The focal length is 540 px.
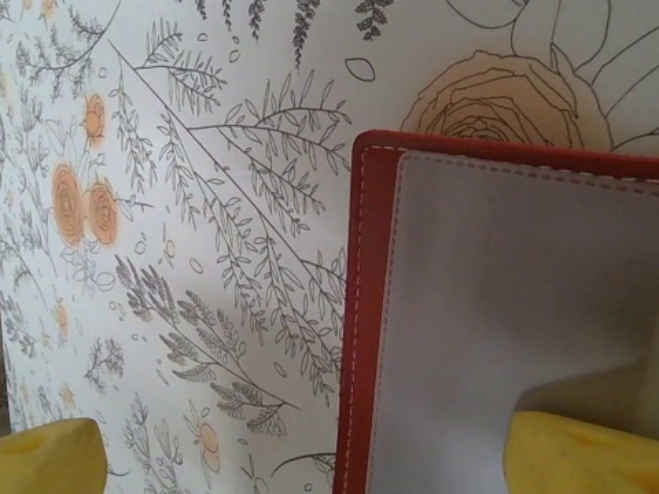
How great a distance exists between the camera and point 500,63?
0.095m

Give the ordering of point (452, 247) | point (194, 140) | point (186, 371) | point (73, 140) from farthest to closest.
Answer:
point (73, 140) > point (186, 371) > point (194, 140) > point (452, 247)

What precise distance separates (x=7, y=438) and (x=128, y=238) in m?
0.137

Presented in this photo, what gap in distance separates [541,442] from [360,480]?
5.5cm

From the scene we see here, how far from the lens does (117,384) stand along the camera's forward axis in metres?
0.238

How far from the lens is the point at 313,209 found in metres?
0.133

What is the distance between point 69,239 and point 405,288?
20.8 centimetres

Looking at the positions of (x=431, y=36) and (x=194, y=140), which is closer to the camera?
(x=431, y=36)

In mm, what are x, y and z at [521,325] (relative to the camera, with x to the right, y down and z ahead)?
(33, 13, 94)

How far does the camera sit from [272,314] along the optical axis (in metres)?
0.151

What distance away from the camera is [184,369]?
19.2 centimetres

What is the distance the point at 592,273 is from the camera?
8.5 cm

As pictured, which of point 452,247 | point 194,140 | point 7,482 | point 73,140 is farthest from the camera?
point 73,140

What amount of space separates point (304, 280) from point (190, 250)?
5.5 cm

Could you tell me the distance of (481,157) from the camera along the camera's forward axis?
91mm

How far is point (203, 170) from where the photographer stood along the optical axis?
6.49 inches

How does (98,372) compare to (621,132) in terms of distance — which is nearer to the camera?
(621,132)

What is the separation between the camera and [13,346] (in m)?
0.363

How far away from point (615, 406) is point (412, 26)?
3.04 inches

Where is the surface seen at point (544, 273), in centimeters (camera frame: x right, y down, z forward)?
(3.5, 0.4, 8.9)

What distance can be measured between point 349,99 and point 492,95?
34 mm

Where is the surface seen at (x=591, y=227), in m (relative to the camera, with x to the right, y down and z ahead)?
(0.040, -0.003, 0.083)

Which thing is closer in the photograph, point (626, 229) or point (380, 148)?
point (626, 229)
